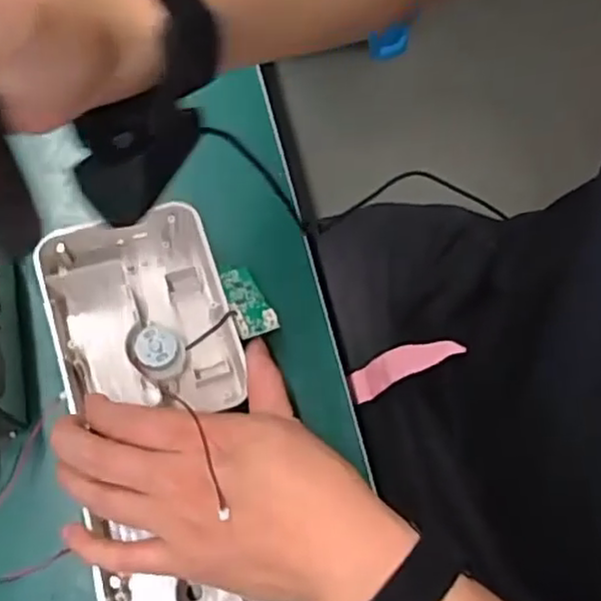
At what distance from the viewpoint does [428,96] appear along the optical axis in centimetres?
102.8

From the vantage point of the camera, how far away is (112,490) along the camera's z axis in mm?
326

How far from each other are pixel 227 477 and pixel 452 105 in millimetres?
842

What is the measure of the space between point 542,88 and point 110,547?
2.934ft

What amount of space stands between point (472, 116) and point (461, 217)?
1.503ft

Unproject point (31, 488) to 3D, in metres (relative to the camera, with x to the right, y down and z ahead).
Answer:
(-0.156, 0.108, 0.384)

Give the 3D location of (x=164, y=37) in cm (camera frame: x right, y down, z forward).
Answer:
(-4.8, -9.2, 23.8)

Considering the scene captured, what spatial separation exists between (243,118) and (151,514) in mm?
252

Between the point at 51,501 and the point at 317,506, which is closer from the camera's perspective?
the point at 317,506

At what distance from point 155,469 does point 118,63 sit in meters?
0.184

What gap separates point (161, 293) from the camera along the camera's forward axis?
0.427 metres

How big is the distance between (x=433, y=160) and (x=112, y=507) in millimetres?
859

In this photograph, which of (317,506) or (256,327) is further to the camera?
(256,327)

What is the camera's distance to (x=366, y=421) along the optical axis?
543 mm

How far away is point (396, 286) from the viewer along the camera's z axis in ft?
1.954

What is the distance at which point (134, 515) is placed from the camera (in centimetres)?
32.3

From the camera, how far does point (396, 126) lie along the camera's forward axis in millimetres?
1058

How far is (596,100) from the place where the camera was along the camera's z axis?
38.67 inches

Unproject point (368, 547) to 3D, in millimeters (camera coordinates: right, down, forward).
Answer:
(28, 107, 300)

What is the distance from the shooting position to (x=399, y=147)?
41.95 inches
